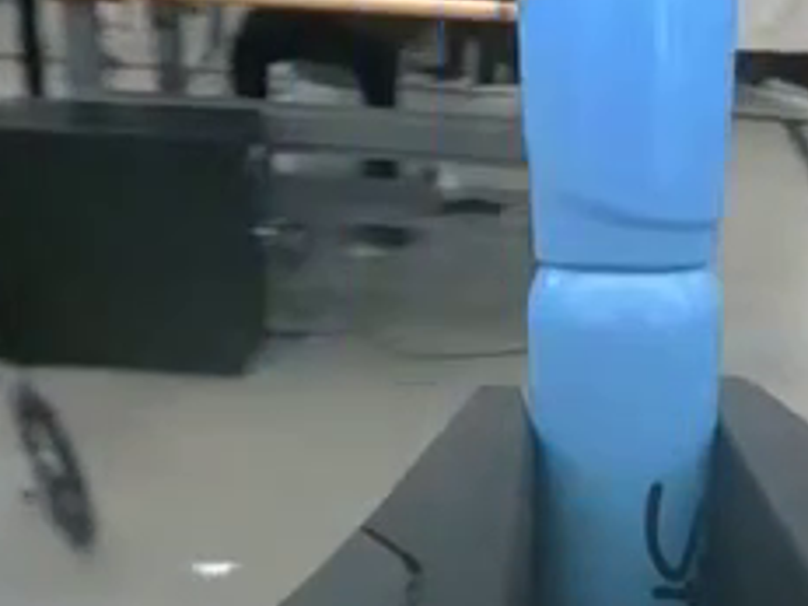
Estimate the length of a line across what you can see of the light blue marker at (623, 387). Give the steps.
Real size ≈ 1.6 cm
Edges: (526, 387), (718, 387)
Size in pixels = 718 - 526 = 192 px
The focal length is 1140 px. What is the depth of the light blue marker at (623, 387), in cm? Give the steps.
Distance from the camera = focal length * real size / size in pixels = 1140 * 1.6 / 192 = 9.5 cm
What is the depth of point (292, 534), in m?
2.04
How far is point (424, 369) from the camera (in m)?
2.63
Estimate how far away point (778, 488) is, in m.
0.08
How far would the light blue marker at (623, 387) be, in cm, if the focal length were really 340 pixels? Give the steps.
Distance from the camera = focal length * real size / size in pixels = 340 * 1.6 / 192 = 2.8 cm
